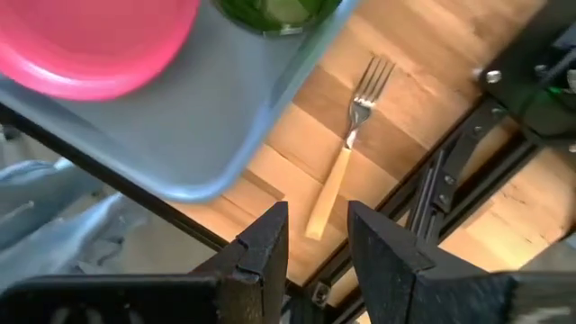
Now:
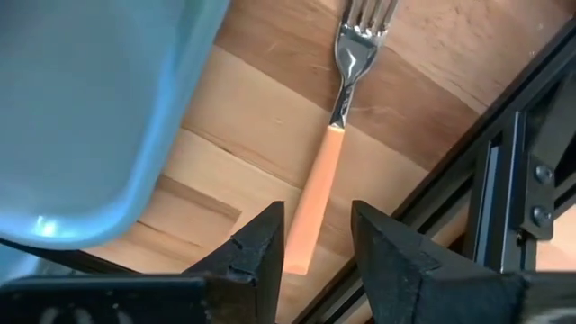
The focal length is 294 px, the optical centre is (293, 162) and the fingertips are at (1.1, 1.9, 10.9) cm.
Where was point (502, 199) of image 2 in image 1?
[428, 191]
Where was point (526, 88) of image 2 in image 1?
[448, 138]
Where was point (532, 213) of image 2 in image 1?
[439, 196]
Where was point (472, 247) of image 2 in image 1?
[411, 223]
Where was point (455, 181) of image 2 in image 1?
[410, 187]
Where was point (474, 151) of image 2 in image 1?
[422, 171]
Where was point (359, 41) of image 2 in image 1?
[363, 105]
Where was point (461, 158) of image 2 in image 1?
[415, 175]
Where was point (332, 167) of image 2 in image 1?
[342, 172]
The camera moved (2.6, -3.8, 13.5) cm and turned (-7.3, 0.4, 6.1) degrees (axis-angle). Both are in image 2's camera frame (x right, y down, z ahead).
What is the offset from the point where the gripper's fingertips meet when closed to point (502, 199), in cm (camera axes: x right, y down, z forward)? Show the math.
Same point in image 1: (428, 191)
Lens distortion: small
Corrected for the turn = (428, 191) rotated by (7.3, -0.4, -6.1) degrees = (426, 139)
Parallax in x = 426 − 502 = -76 px
Pixels from centre = 426 − 293 = 133 px
Depth = (focal length × move right − pixels from centre × move ahead) ÷ parallax = (294 × 2.6 − 133 × 13.5) ÷ (-76) = (764.4 − 1795.5) ÷ (-76) = -1031.1 ÷ (-76) = 13.6 cm
Right of the camera ≈ 9.8 cm
Down from the camera ≈ 1.7 cm
Offset = (right, down, depth) − fingertips = (9.8, 1.7, 13.6) − (1.1, 1.9, 10.9) = (8.7, -0.2, 2.7) cm
Would closing now pinch that exact spot? no
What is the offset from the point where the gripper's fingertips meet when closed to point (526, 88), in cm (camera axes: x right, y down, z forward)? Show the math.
Same point in image 1: (448, 138)
Lens distortion: small
Corrected for the turn = (448, 138) rotated by (7.3, -0.4, -6.1) degrees = (443, 83)
Parallax in x = 443 − 526 = -83 px
Pixels from centre = 443 − 293 = 150 px
Depth = (focal length × move right − pixels from centre × move ahead) ÷ parallax = (294 × 2.6 − 150 × 13.5) ÷ (-83) = (764.4 − 2025) ÷ (-83) = -1260.6 ÷ (-83) = 15.2 cm
Right of the camera ≈ 12.2 cm
Down from the camera ≈ -3.9 cm
Offset = (right, down, depth) − fingertips = (12.2, -3.9, 15.2) − (1.1, 1.9, 10.9) = (11.1, -5.8, 4.3) cm
Would closing now pinch that exact spot? no
